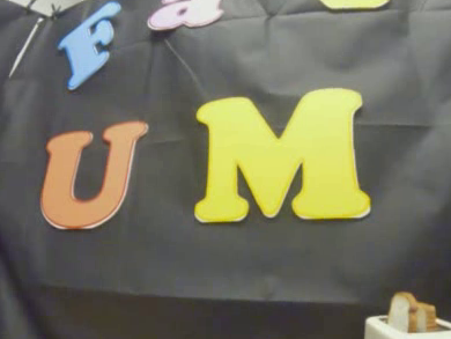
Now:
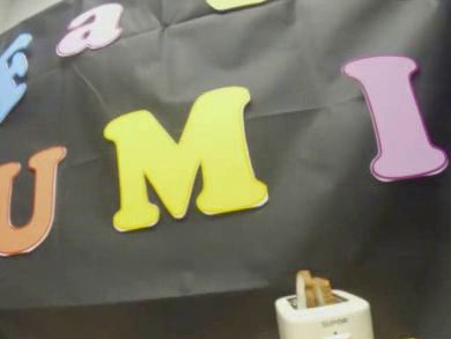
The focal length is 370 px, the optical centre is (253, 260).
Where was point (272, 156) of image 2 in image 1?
[378, 168]
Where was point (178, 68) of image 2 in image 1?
[284, 61]
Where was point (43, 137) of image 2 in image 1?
[123, 110]
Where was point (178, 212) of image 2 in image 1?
[270, 210]
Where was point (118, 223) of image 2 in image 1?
[200, 213]
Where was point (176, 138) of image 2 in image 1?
[278, 132]
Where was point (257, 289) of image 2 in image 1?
[347, 304]
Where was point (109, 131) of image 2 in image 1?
[202, 113]
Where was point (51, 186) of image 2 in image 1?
[126, 163]
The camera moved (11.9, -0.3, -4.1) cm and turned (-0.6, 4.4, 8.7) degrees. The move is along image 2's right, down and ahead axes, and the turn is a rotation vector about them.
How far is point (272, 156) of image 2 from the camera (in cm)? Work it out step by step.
In image 1: (378, 168)
Lens distortion: too large to triangulate
Estimated depth: about 71.5 cm
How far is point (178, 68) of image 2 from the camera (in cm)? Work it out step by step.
In image 1: (284, 61)
Lens distortion: too large to triangulate
Estimated depth: about 78.7 cm
